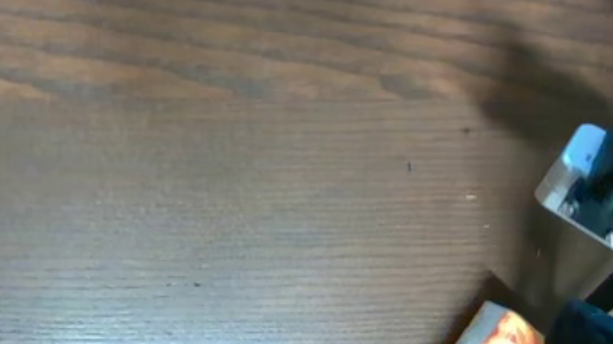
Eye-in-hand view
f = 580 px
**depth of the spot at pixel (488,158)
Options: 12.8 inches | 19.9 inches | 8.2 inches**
12.8 inches

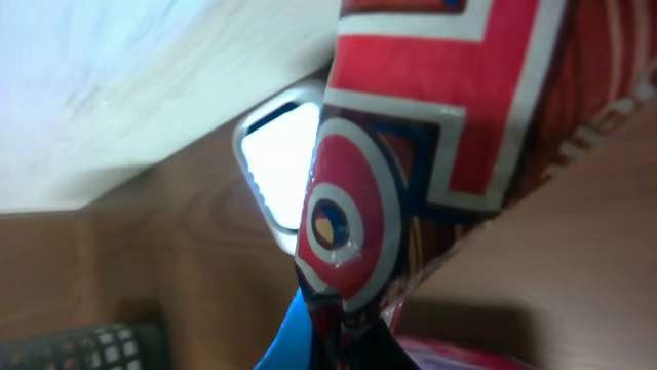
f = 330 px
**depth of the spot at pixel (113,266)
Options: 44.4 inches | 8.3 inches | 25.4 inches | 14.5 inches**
25.4 inches

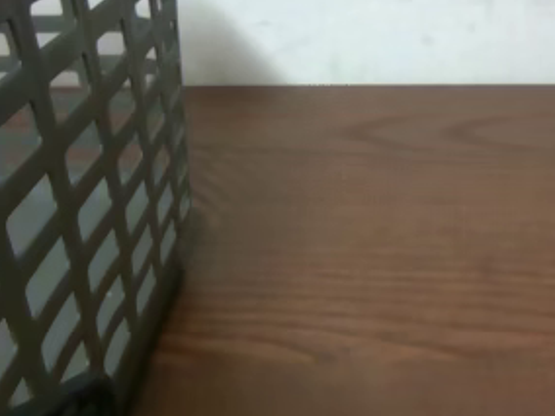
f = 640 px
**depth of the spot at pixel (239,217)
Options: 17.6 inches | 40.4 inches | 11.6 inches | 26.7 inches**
17.6 inches

